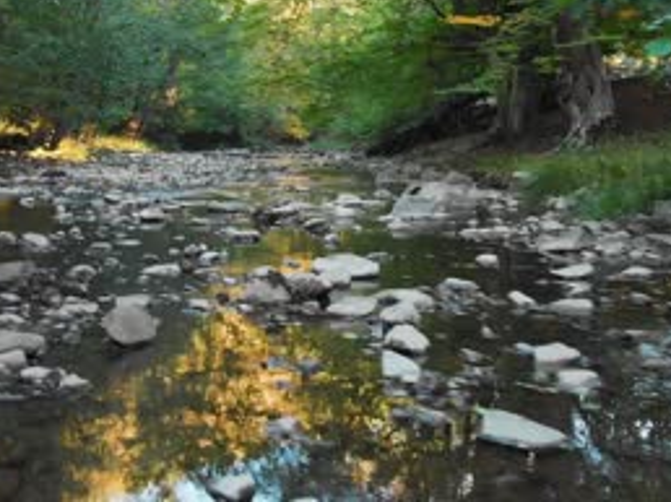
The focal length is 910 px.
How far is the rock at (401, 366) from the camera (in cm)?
469.5
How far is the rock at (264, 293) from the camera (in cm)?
644.1
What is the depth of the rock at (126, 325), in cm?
538.3
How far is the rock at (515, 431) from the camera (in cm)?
371.9
